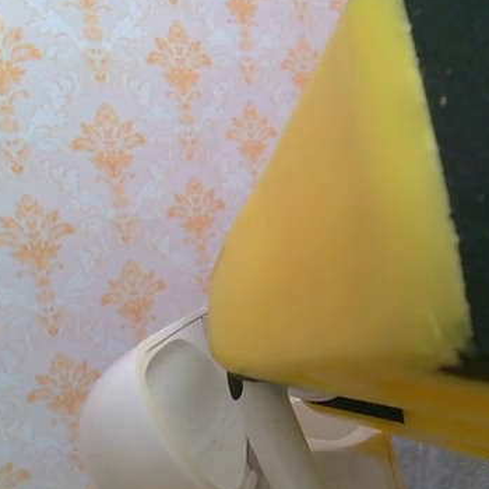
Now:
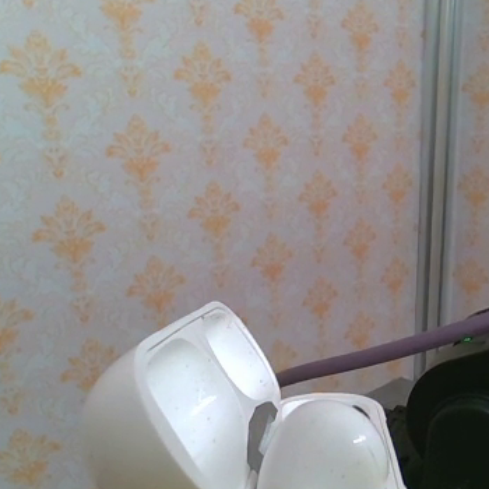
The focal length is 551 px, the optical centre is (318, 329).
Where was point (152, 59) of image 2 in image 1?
[123, 41]
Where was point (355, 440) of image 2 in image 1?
moved
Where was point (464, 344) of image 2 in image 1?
moved
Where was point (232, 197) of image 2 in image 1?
[216, 194]
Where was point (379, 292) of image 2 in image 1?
hidden
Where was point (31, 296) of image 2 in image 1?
out of view
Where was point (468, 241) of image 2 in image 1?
hidden
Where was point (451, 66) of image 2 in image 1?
hidden
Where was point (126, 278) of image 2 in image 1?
[99, 285]
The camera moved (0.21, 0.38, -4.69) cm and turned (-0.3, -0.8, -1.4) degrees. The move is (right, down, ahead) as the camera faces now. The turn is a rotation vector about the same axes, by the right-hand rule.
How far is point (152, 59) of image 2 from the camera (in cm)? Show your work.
Match in image 1: (123, 41)
Lens distortion: small
With the camera's turn undone = (123, 41) rotated by (0.3, 0.8, 1.4) degrees = (138, 34)
Disparity in y = 34 - 59 = -25 px
Pixels from centre = 34 - 329 = -295 px
Depth = (focal length * move down - pixels from centre * move ahead) / disparity = (551 * 0.38 - (-295) * (-4.69)) / (-25) = (209.38 - 1383.55) / (-25) = -1174.17 / (-25) = 47.0 cm
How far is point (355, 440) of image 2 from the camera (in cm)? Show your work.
Match in image 1: it moved, so can't triangulate
Depth by eye: about 6.2 cm
